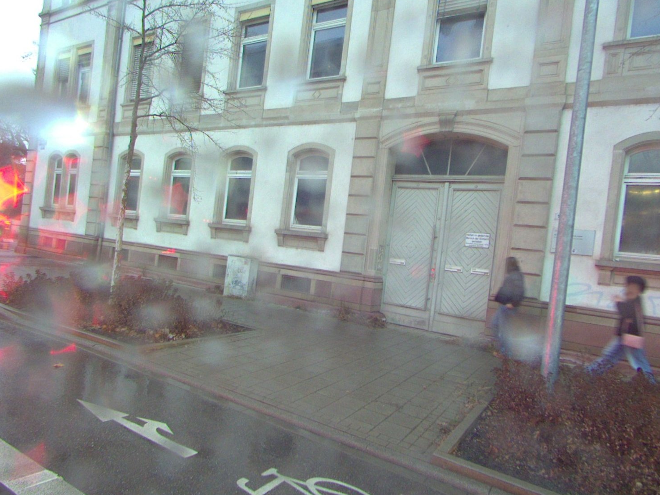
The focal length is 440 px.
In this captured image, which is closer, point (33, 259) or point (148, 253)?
point (148, 253)

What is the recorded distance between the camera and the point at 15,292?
7.78 metres

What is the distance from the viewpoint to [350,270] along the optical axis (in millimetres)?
10076

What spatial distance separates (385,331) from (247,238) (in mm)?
4814

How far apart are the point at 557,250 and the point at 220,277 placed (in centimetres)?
839

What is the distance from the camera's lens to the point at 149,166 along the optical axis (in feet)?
46.4

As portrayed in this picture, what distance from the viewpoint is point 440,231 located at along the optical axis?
965cm

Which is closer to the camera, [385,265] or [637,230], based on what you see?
[637,230]

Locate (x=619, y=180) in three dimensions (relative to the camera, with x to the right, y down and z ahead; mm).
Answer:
(4945, -1094, 7693)

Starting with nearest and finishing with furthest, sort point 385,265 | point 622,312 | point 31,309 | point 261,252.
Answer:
point 622,312 → point 31,309 → point 385,265 → point 261,252

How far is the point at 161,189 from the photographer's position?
1375 centimetres

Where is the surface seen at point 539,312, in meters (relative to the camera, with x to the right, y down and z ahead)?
(3.78, 1.13, 8.04)

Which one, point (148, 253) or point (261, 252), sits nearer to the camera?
point (261, 252)

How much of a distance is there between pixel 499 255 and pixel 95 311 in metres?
7.24

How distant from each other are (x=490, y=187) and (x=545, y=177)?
1.19 m

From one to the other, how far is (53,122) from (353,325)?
14.9 meters

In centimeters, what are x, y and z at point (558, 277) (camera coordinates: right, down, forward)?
(411, 53, 803)

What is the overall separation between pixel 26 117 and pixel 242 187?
29.0 ft

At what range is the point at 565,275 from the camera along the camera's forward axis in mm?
7984

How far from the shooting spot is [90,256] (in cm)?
1512

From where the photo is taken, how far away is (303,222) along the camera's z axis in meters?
11.1

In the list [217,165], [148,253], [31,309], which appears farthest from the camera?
[148,253]

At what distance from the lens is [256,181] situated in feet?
38.6
